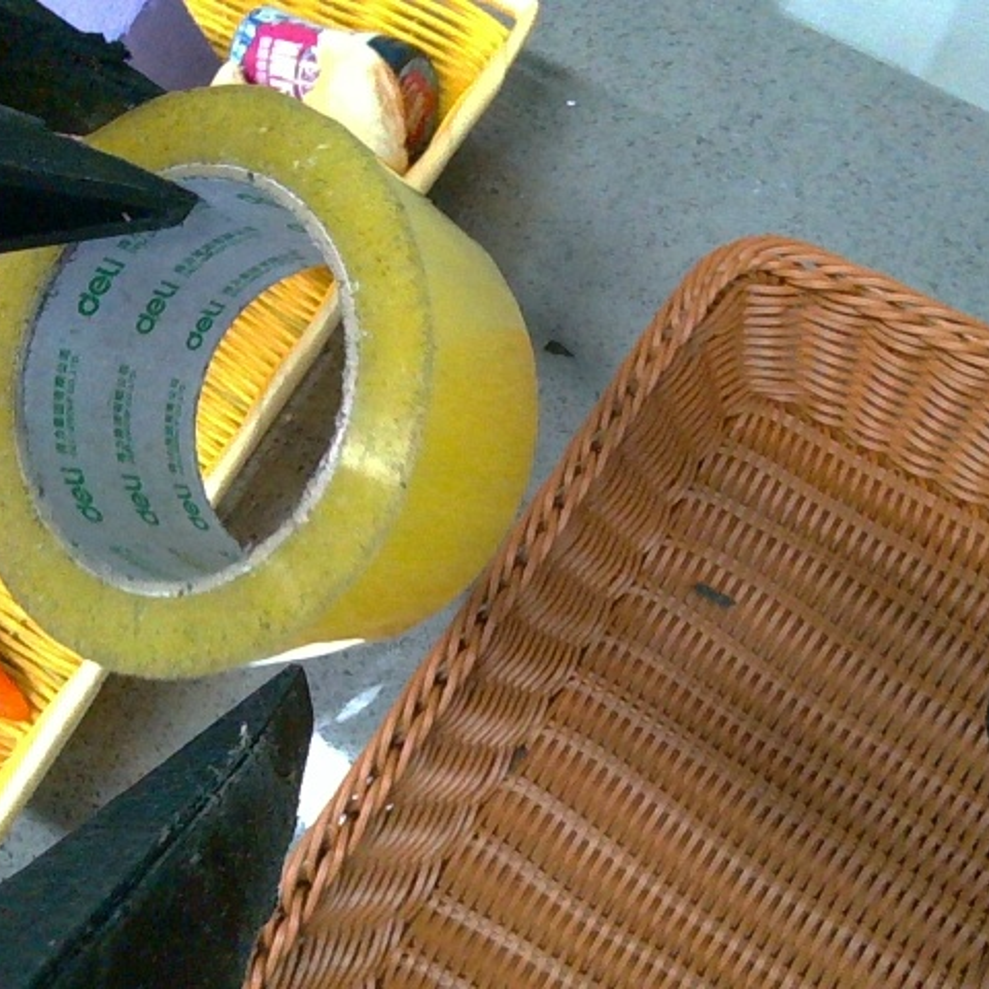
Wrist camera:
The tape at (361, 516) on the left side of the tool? Yes
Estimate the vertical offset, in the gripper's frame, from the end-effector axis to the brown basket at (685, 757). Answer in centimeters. down 15.6
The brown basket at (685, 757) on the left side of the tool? No
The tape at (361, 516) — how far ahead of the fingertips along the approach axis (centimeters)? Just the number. 3.8
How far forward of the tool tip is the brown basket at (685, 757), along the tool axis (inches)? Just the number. 5.2
